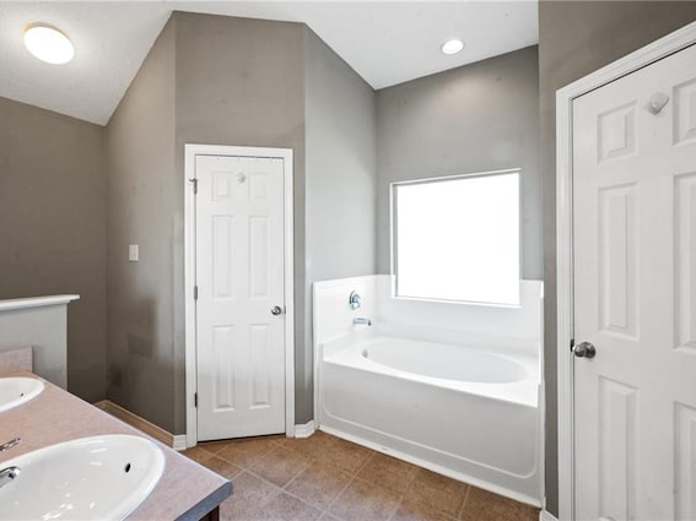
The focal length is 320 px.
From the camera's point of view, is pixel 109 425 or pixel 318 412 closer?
pixel 109 425

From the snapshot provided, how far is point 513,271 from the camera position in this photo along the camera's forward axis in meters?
2.65

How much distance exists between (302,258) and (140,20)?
189cm

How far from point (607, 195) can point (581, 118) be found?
37 centimetres

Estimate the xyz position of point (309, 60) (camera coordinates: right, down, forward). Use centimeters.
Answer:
(-28, -145, 231)

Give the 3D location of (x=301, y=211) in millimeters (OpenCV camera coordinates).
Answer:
(-332, -350, 2272)

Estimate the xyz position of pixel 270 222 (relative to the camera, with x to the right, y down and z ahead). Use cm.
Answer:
(-54, -27, 224)

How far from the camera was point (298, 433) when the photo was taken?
226 centimetres

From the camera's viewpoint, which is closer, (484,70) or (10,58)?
(10,58)

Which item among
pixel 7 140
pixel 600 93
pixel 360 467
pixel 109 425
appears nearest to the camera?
pixel 109 425

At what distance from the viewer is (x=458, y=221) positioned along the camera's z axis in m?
2.89

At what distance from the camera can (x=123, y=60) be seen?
2.33 metres

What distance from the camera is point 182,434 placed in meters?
2.14

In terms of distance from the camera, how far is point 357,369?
224 centimetres

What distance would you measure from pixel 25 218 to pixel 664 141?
382cm

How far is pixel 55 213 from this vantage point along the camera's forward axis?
101 inches

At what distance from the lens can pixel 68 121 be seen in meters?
2.62

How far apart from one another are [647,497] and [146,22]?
11.8 feet

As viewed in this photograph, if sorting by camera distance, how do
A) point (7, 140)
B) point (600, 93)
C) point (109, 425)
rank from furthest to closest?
point (7, 140)
point (600, 93)
point (109, 425)

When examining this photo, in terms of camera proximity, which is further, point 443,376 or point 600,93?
point 443,376

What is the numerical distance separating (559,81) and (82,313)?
3.61 m

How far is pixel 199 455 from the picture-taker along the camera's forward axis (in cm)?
206

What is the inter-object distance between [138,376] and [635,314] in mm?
2981
